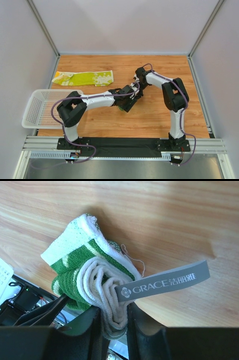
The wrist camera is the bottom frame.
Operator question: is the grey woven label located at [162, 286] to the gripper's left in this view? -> No
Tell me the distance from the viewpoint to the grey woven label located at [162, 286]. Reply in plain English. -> It's 9.9 cm away.
